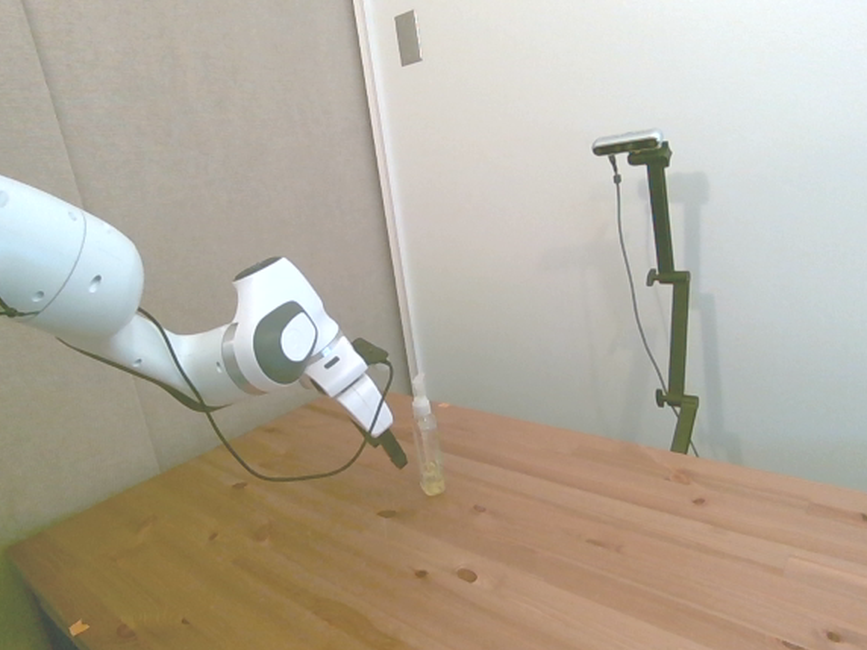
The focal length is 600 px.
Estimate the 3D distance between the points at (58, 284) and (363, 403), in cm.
38.0
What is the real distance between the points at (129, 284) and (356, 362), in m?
0.30
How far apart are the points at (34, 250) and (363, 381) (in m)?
0.40
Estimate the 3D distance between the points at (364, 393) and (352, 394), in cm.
1.5
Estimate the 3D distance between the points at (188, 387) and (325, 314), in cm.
19.0
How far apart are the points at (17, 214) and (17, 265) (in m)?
0.04
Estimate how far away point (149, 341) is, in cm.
67.3
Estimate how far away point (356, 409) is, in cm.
76.8
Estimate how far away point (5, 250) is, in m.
0.45
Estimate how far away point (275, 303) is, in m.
0.72
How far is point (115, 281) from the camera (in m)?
0.52
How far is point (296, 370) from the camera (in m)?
0.70
